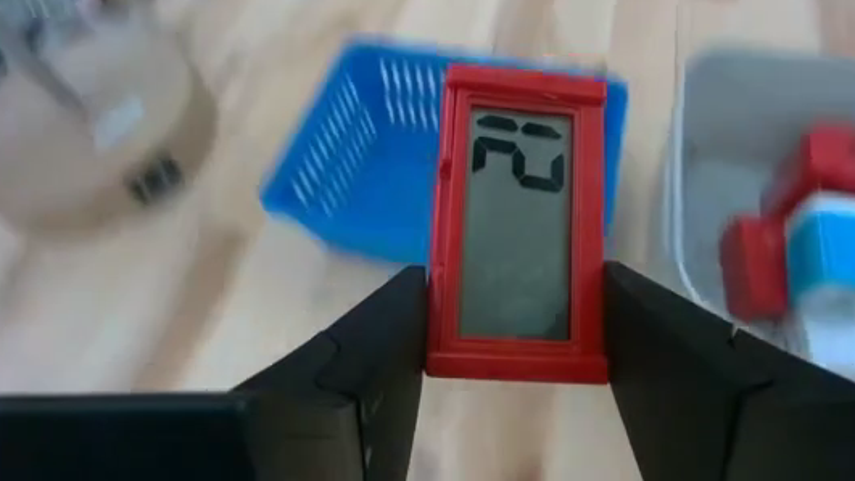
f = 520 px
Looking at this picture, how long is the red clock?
About 61 mm.
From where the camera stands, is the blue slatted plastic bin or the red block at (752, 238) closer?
Looks like the red block.
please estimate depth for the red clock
Approximately 103 mm.
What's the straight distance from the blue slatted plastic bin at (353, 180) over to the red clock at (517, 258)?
214 mm
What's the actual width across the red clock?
34 mm, roughly.
